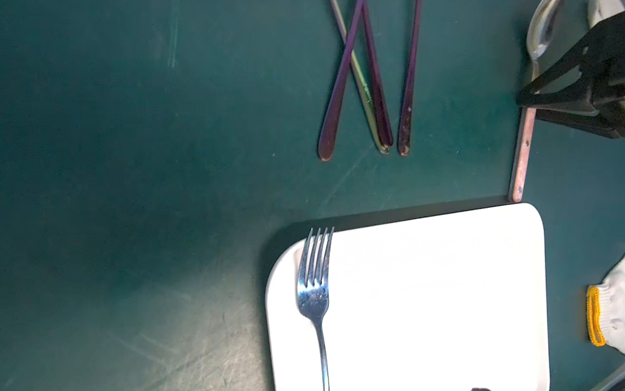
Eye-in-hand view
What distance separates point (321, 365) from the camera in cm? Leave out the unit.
19
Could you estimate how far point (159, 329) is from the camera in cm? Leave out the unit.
16
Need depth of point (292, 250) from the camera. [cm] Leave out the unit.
18
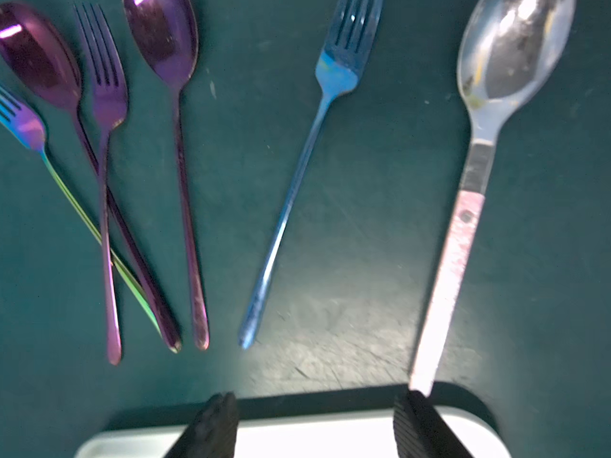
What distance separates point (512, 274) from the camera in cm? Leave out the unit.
18
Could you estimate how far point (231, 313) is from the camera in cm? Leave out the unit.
21
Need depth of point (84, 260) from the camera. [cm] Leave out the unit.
22
